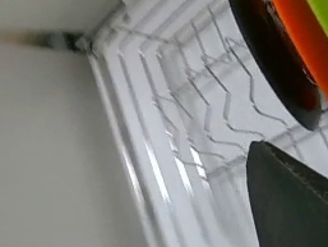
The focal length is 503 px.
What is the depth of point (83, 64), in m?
0.842
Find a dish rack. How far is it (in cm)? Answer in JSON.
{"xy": [171, 155], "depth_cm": 65.5}
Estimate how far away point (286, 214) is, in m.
0.112
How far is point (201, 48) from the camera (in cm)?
60.8
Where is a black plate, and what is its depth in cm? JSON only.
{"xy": [272, 51], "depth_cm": 37.7}
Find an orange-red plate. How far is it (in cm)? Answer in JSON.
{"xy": [306, 32], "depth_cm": 34.6}
